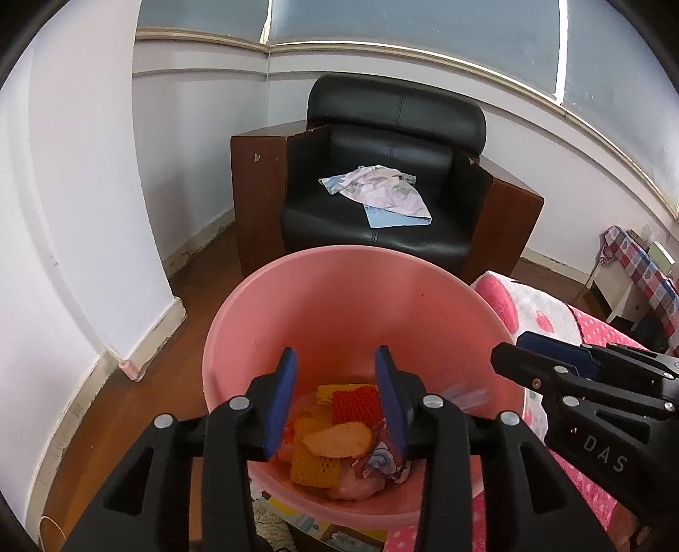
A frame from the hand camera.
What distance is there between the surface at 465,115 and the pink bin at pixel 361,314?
114.4 centimeters
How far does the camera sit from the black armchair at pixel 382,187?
77.1 centimeters
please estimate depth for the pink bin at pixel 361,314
26.2 centimeters
